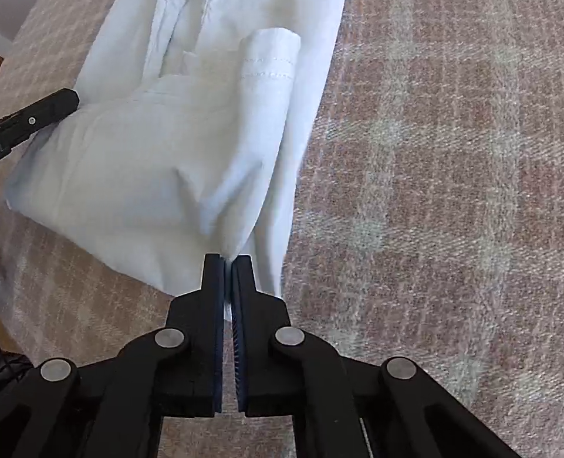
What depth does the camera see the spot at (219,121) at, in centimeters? About 14.5 centimeters
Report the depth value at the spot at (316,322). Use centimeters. About 12.4 centimeters
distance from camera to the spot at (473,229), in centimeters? About 10.4 centimeters
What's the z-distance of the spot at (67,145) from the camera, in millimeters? About 190 millimeters
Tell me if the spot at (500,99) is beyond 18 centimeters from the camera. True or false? False
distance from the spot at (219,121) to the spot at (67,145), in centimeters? About 11.4 centimeters
